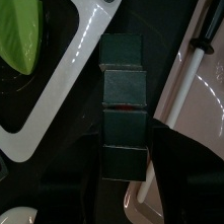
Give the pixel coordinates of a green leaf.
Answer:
(16, 28)

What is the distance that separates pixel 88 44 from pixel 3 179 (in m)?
0.172

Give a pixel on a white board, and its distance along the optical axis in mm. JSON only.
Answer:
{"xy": [82, 54], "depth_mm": 145}

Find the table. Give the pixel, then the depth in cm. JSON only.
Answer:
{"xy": [73, 118], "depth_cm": 18.9}

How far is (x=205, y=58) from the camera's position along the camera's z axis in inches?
6.53

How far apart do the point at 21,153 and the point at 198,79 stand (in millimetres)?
191

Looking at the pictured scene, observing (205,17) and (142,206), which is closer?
(205,17)

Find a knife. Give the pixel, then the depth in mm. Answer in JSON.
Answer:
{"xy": [193, 59], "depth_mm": 157}

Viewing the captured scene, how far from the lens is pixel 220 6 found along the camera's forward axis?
0.474 feet

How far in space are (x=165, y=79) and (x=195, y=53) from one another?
0.035 metres

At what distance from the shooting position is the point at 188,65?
160 mm

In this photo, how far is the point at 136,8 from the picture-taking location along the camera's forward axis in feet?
0.568

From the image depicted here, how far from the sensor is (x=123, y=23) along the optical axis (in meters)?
0.176

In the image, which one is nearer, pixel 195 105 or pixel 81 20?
pixel 81 20

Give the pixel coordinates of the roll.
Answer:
(124, 105)

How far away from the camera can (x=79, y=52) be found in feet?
0.478

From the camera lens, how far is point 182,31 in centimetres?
16.8

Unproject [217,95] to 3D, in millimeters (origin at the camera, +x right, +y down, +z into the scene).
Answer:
(113, -13, 166)

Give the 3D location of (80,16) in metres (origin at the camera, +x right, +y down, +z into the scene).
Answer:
(-0.029, -0.065, 0.145)

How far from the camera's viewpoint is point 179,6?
0.549 ft

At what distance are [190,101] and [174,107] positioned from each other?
0.82 inches

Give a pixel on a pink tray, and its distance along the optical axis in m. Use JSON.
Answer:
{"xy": [204, 89], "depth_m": 0.168}
